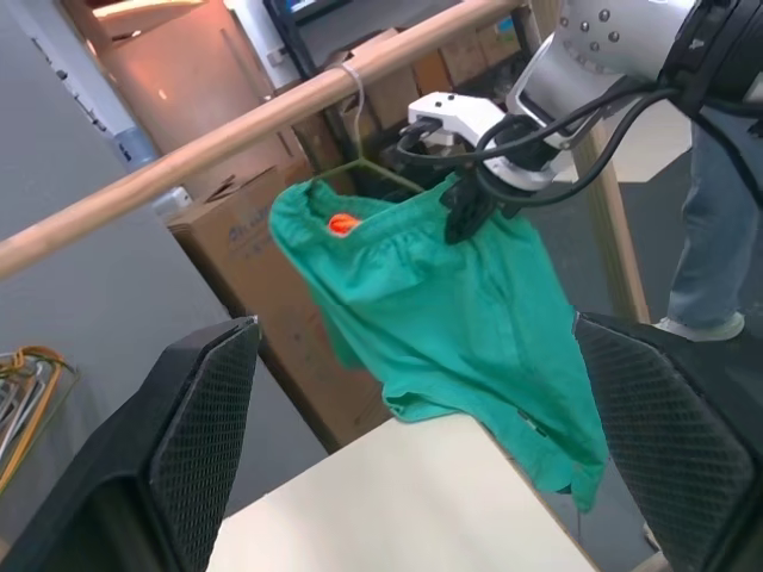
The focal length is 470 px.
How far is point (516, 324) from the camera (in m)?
0.425
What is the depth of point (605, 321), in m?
0.094
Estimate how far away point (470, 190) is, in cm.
37.5
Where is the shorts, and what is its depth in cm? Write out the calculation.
Position in the image: (459, 323)
Opposite edges: (379, 381), (559, 283)
Size in pixels = √((559 − 379)² + (381 − 283)²) = 205 px
Actual size ≈ 20.8 cm
Depth = focal length × actual size / size in pixels = 470 × 20.8 / 205 = 47.7 cm
